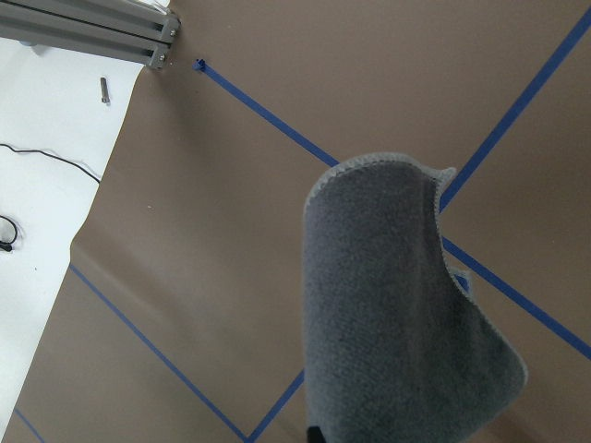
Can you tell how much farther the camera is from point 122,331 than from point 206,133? ~0.138 m.
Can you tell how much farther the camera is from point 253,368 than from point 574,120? ~0.204 m.
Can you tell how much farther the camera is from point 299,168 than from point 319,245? ~0.302 m.
